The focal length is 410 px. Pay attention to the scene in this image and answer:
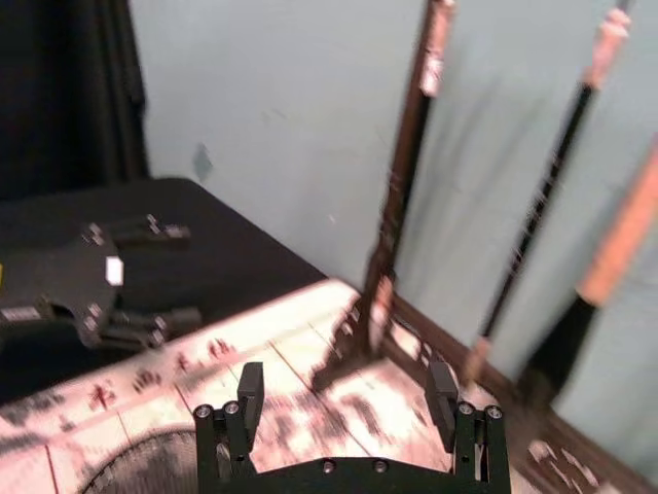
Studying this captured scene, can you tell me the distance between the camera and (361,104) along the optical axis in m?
0.427

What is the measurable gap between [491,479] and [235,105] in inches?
23.01

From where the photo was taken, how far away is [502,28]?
0.311 metres

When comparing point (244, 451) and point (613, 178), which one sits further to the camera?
point (613, 178)

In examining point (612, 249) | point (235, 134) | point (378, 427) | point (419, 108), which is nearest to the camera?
point (612, 249)

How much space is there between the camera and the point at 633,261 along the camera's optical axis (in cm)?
29.1

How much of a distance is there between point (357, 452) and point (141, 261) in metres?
0.354

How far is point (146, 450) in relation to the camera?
30.4 cm

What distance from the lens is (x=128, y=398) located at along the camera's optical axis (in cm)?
34.5

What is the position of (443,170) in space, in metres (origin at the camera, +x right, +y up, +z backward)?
(0.110, 0.072, -0.379)

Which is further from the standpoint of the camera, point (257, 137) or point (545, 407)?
point (257, 137)

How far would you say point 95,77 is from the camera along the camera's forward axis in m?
0.750

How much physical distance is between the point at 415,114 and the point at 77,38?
770 millimetres

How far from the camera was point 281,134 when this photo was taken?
1.760 ft

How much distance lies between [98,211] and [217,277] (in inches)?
10.22

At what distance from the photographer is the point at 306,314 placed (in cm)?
45.9

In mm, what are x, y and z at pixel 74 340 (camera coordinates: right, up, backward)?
(-247, -91, -394)

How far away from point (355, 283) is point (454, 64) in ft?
0.886

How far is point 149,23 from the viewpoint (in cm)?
71.9

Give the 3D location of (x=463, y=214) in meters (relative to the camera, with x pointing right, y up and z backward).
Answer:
(0.128, 0.030, -0.377)

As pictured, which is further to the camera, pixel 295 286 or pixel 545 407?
pixel 295 286

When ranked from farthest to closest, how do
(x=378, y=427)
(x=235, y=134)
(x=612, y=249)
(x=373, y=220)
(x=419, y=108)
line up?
(x=235, y=134)
(x=373, y=220)
(x=378, y=427)
(x=419, y=108)
(x=612, y=249)

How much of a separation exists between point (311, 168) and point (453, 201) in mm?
199
